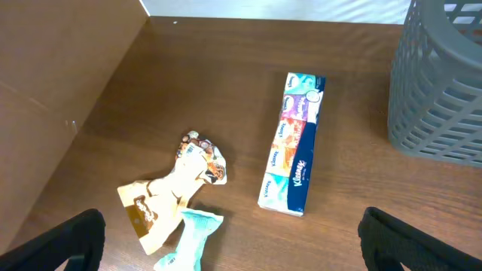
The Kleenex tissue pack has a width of three inches.
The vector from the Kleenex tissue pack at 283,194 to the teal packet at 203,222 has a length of six inches.
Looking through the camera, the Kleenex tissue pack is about fifteen inches away.
